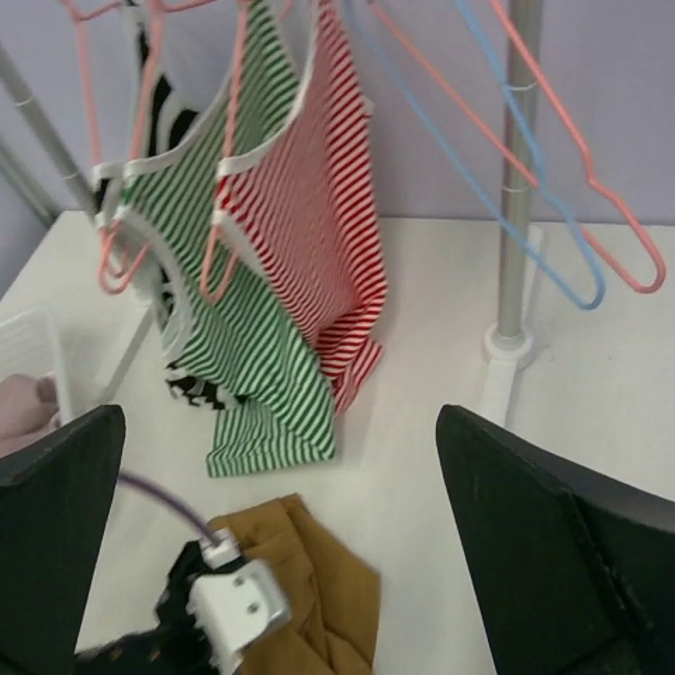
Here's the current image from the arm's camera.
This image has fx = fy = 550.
**Question:** Is the green-and-white striped garment @ [246, 348] right of the gripper or left of it?
**Answer:** left

**Question:** how far is the tan garment @ [328, 639] away from the gripper tips
Report lengths in mm.
**Answer:** approx. 439mm

